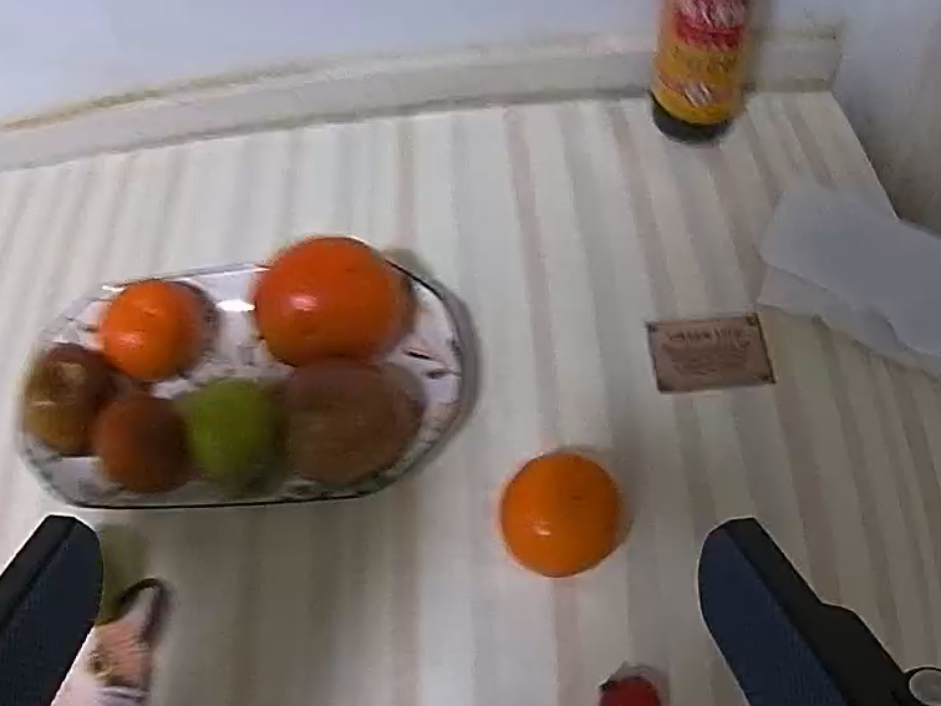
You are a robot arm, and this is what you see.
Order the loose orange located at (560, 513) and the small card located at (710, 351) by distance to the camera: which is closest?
loose orange
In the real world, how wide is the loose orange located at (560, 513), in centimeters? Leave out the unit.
6.4
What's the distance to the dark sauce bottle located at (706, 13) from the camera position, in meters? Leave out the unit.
0.429
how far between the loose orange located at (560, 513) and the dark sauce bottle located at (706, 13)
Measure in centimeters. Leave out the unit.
31.4
